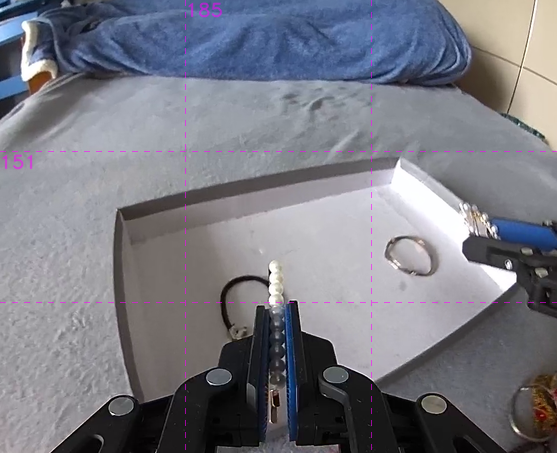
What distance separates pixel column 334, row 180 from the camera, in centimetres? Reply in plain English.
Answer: It's roughly 30.9 cm from the lens.
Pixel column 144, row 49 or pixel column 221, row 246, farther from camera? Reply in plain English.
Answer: Pixel column 144, row 49, by depth.
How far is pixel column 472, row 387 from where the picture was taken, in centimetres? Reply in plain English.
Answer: Close to 16.3 cm.
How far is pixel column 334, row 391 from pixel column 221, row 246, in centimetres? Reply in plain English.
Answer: Looks like 19.3 cm.
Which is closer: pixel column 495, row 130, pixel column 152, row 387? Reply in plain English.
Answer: The closer one is pixel column 152, row 387.
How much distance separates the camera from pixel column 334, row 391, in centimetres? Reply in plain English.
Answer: I'd say 7.2 cm.
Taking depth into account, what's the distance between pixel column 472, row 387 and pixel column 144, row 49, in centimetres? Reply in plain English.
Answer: Just about 93.8 cm.
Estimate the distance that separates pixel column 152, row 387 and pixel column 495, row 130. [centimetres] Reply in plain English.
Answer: I'd say 83.2 cm.
